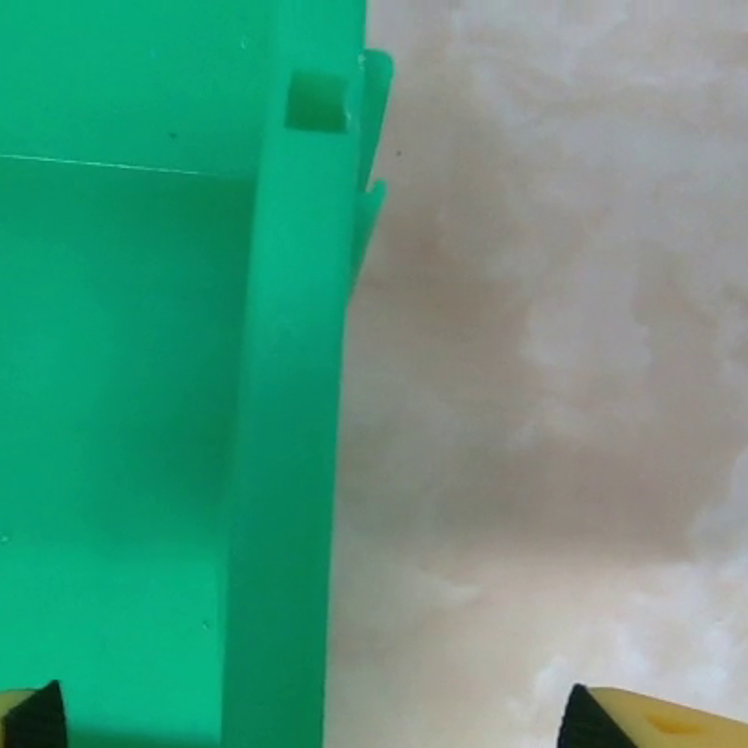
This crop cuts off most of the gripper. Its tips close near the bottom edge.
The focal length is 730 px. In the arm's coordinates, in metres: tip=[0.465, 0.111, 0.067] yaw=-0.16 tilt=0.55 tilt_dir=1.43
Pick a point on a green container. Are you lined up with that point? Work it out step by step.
Green container: at (41, 244)
Where the gripper would land: (311, 725)
Gap right in the picture ≈ -0.056 m
Gap up in the picture ≈ 0.083 m
Picture right, in the arm's axes = (cos(yaw), sin(yaw)) = (cos(-0.16), sin(-0.16)) = (0.987, -0.159)
Picture up, in the arm's axes = (-sin(yaw), cos(yaw)) = (0.159, 0.987)
Move = gap right * picture right + gap up * picture up = -0.056 * (0.987, -0.159) + 0.083 * (0.159, 0.987) = (-0.042, 0.091) m
Target = tip + move = (0.465, 0.111) + (-0.042, 0.091) = (0.423, 0.202) m
Distance to move = sqrt((-0.042)^2 + 0.091^2) = 0.100 m
Lined up (within 0.02 m)? 0.100 >= 0.02, so no
